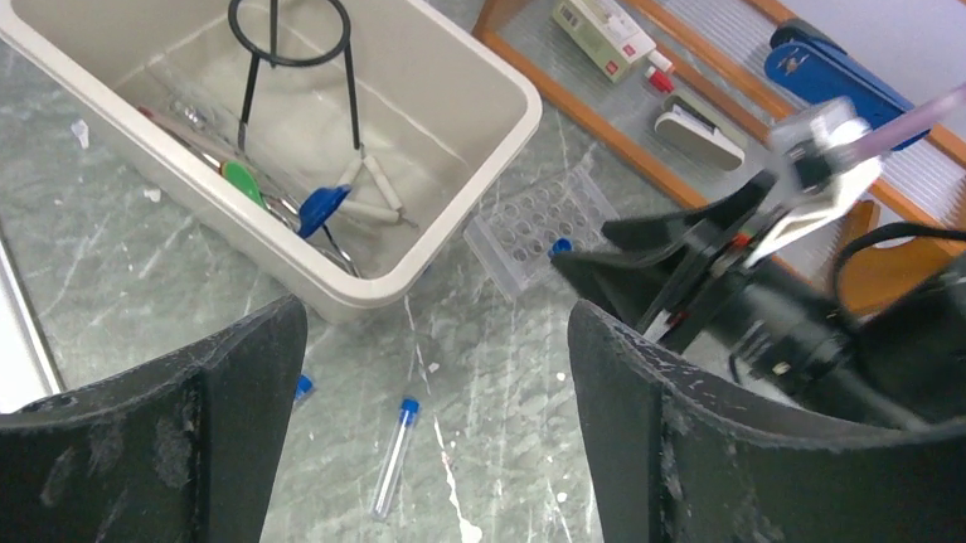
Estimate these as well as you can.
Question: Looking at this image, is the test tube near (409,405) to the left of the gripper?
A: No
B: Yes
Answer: B

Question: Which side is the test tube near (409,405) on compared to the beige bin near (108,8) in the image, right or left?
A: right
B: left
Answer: A

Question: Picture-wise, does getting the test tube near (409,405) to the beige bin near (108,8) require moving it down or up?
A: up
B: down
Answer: A

